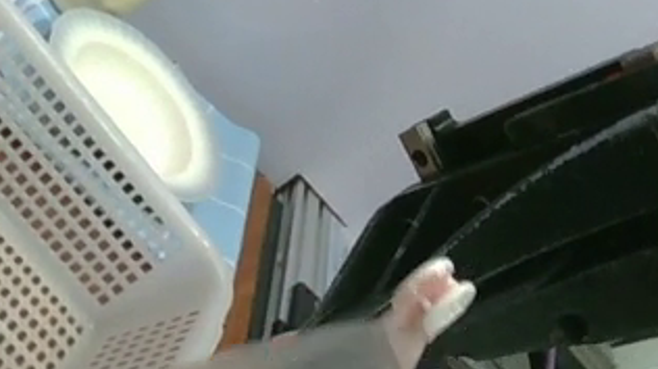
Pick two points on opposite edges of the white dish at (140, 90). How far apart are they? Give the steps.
Real size ≈ 20.9 cm
Opposite edges: (73, 9), (216, 180)
Apparent size = √((216 − 73)² + (180 − 9)²) = 223 px
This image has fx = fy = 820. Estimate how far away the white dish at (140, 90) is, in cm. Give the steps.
Distance from the camera = focal length × real size ÷ apparent size = 820 × 20.9 ÷ 223 = 76.9 cm
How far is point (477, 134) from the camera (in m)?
0.247
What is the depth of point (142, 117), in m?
0.780
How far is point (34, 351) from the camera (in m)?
0.544
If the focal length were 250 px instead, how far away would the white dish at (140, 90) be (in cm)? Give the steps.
Distance from the camera = focal length × real size ÷ apparent size = 250 × 20.9 ÷ 223 = 23.4 cm
